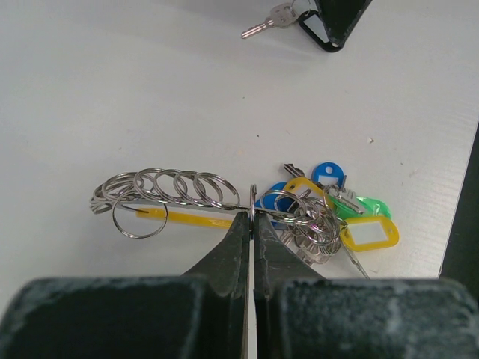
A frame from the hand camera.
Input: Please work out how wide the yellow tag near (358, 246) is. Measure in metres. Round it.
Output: Roughly 0.02 metres.
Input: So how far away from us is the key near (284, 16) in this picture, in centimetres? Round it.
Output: Roughly 28 centimetres.
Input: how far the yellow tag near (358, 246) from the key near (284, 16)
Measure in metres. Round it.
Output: Roughly 0.21 metres.
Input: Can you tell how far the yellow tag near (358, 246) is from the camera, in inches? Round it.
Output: Roughly 8 inches.
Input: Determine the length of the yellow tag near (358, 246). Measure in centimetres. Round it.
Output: Roughly 4 centimetres.
